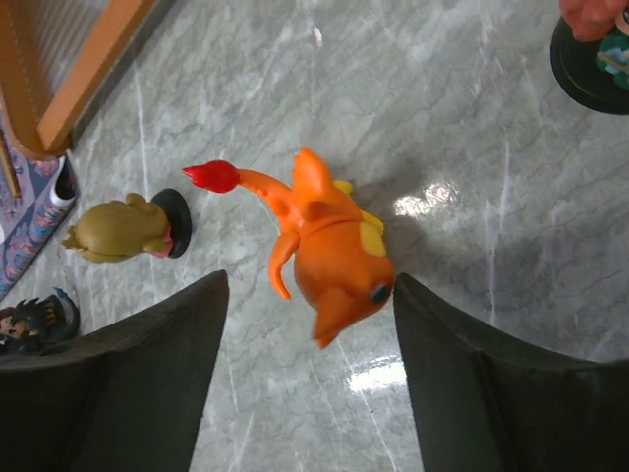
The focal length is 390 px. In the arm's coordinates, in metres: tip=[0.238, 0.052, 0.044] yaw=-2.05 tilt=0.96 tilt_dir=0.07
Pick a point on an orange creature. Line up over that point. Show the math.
Orange creature: at (344, 269)
Spot straight below the gripper: (308, 281)
Gap right in the picture ≈ 0.022 m
Gap up in the picture ≈ 0.009 m
Picture right, in the arm's axes = (cos(yaw), sin(yaw)) = (cos(-2.05), sin(-2.05)) = (-0.461, -0.887)
Picture up, in the arm's axes = (-sin(yaw), cos(yaw)) = (0.887, -0.461)
Move = gap right × picture right + gap up × picture up = 0.022 × (-0.461, -0.887) + 0.009 × (0.887, -0.461) = (-0.002, -0.024) m
Target = tip + move = (0.238, 0.052) + (-0.002, -0.024) = (0.236, 0.028) m
Length of the move = √((-0.002)² + (-0.024)²) = 0.024 m
Lined up to begin with (within 0.02 m)? 0.024 ≥ 0.02, so no
